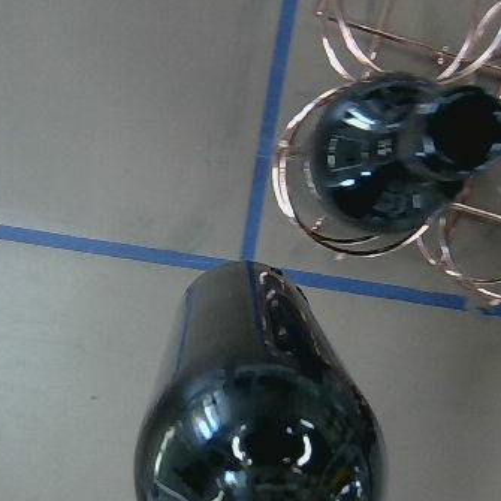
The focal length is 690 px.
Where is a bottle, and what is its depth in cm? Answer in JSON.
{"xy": [398, 142], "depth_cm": 25.6}
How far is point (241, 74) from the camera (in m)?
0.449
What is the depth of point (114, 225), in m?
0.474
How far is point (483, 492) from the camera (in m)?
0.507
